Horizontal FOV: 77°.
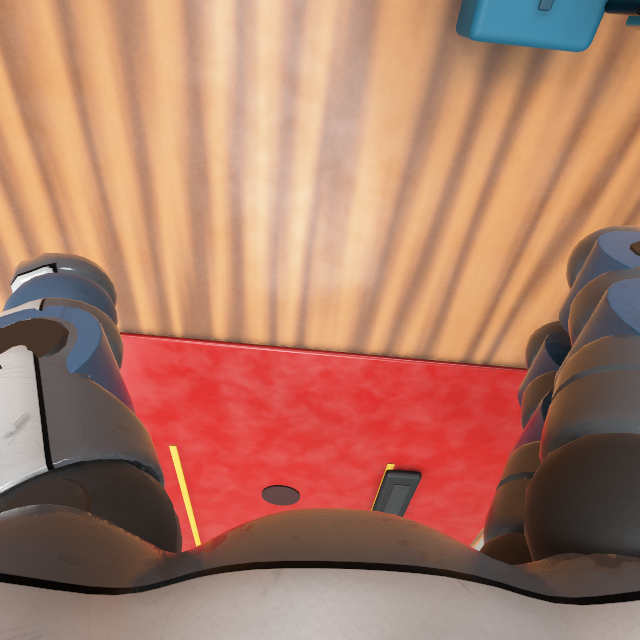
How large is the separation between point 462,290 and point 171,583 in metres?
0.442

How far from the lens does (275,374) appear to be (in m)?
0.525

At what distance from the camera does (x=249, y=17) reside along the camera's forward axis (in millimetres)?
294

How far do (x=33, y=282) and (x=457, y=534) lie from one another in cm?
90.3

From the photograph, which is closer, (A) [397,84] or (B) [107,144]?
(A) [397,84]

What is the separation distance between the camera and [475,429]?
583 millimetres

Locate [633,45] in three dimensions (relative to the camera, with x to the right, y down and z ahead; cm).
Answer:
(23.2, -20.3, 29.5)

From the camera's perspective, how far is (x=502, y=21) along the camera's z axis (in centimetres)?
25.0

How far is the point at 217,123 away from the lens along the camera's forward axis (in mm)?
341

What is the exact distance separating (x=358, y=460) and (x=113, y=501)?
2.077 feet

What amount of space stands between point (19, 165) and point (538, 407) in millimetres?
461

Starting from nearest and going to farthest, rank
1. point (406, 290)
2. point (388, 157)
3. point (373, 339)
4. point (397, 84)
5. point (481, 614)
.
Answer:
point (481, 614) → point (397, 84) → point (388, 157) → point (406, 290) → point (373, 339)

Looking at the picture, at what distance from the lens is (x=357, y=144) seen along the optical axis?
0.347 meters

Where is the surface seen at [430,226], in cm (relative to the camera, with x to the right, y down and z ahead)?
(10.9, -9.2, 39.3)

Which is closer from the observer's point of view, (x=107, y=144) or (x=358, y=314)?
(x=107, y=144)

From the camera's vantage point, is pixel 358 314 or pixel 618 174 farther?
pixel 358 314

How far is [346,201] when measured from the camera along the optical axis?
0.380 metres

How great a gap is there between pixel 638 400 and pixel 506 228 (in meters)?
0.380

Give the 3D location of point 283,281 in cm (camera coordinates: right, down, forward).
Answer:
(-4.0, -4.3, 44.1)

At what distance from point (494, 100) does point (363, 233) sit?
0.154 meters

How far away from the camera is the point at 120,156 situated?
0.362m

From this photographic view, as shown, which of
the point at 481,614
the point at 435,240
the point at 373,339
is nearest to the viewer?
the point at 481,614

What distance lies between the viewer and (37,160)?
36.7 centimetres
